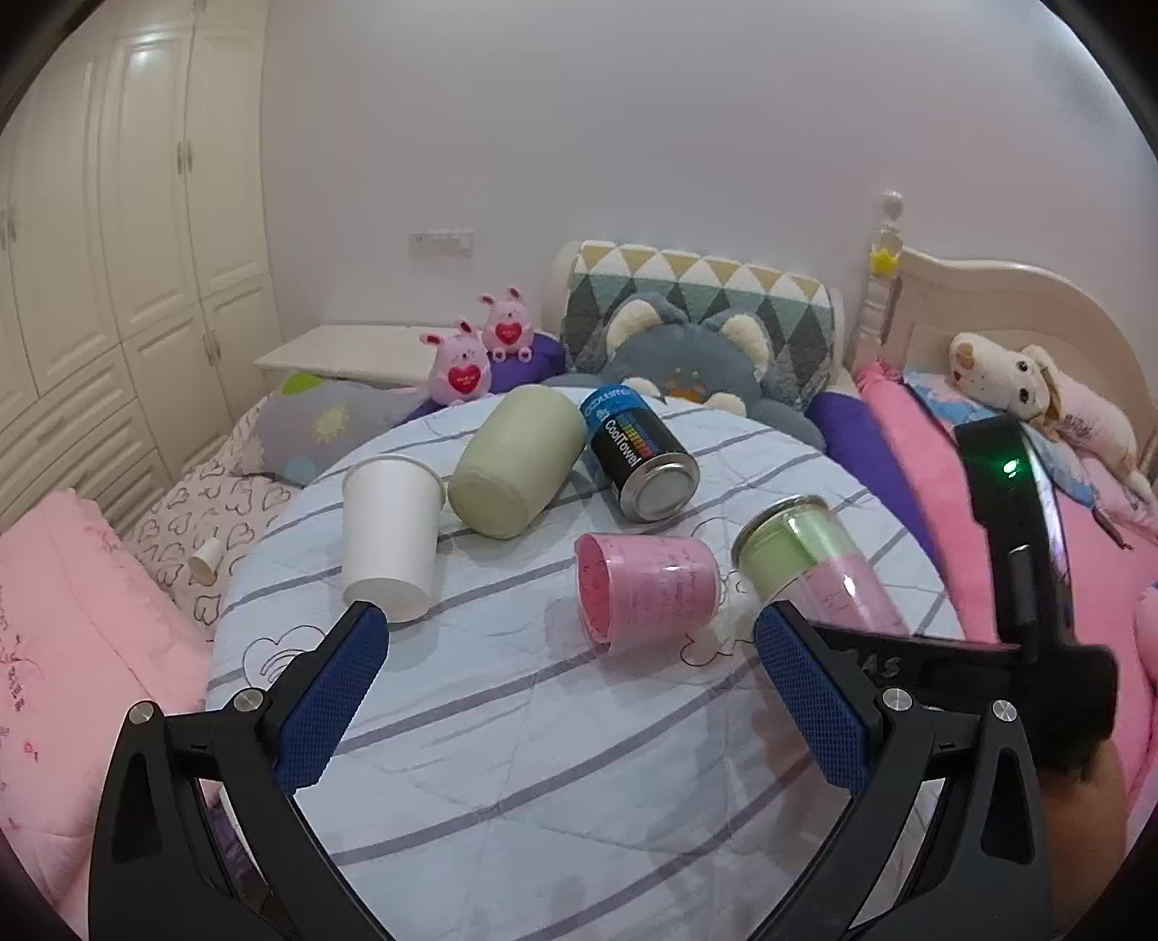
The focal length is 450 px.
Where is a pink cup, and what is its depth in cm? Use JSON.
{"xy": [645, 594], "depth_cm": 21.5}
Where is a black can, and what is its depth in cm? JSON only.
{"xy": [641, 464], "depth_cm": 30.0}
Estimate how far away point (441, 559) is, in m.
0.291
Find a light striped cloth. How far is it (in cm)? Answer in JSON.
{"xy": [507, 761], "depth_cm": 18.5}
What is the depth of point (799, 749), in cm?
18.1
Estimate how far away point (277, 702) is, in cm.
6.4
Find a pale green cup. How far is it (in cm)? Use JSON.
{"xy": [518, 460], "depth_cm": 29.6}
